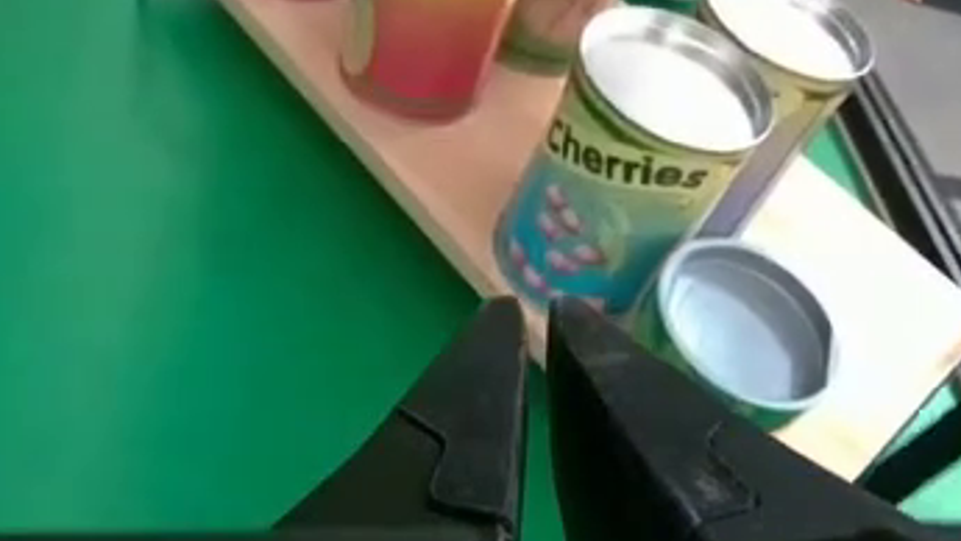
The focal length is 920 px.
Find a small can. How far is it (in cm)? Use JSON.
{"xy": [661, 115], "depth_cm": 27.6}
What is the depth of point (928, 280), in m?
0.41
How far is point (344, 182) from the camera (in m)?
0.41
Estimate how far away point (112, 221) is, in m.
0.36
